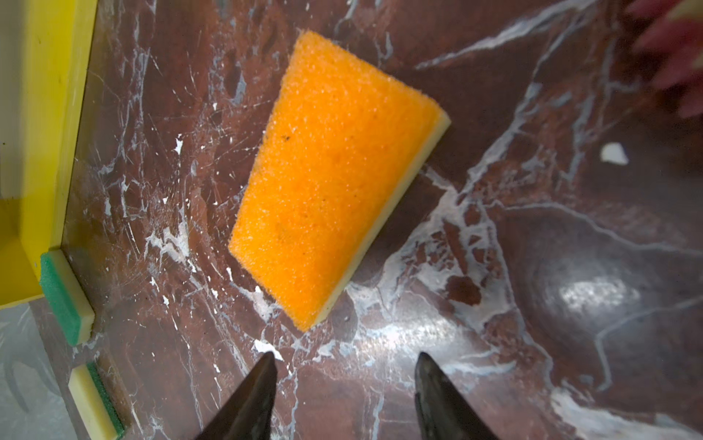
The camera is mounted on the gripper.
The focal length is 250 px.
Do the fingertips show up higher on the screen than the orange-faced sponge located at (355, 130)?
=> no
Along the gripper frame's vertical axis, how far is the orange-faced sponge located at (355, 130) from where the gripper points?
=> up by 7.4 cm
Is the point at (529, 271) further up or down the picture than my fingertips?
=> up
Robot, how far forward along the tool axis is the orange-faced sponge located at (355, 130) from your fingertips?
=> about 4.2 cm
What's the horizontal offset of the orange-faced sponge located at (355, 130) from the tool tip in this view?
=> right by 0.7 cm
